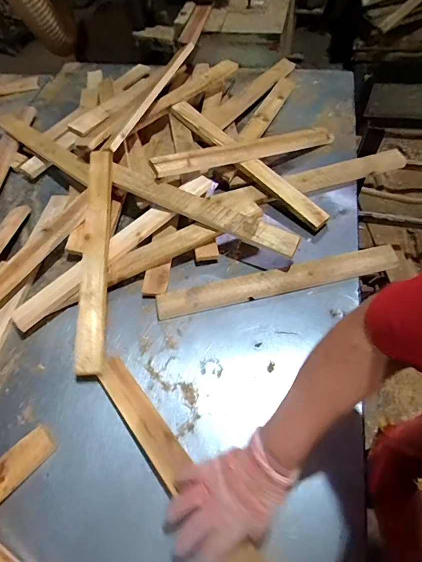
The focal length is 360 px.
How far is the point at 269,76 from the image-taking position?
3.782 ft

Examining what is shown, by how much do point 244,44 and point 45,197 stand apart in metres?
0.850

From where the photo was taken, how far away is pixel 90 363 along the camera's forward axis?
25.15 inches

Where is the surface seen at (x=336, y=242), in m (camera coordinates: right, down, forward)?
(0.286, -0.089, 0.831)

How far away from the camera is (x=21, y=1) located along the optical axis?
1244 mm

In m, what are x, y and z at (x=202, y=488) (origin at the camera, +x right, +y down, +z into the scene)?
(-0.011, 0.269, 0.478)

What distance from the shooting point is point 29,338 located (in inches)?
28.05

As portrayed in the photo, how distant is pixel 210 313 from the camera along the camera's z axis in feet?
2.355

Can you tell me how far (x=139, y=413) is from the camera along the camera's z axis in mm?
603

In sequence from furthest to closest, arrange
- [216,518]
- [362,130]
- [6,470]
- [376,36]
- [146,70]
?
[376,36] > [362,130] > [146,70] > [6,470] > [216,518]

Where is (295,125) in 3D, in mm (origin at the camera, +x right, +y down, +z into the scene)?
(256, -471, 1093)

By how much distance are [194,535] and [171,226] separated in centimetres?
58.9

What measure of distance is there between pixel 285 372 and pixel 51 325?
0.463 meters

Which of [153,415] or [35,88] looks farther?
[35,88]

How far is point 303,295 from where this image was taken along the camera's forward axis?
74.2 cm

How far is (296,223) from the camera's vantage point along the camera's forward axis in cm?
83.4

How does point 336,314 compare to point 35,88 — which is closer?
point 336,314

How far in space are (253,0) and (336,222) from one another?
95.0cm

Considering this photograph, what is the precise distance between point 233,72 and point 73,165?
0.618 meters

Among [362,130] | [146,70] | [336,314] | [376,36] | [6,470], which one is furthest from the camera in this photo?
[376,36]

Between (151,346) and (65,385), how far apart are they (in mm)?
168

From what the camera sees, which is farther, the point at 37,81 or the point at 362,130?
the point at 362,130

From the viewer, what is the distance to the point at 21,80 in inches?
50.48
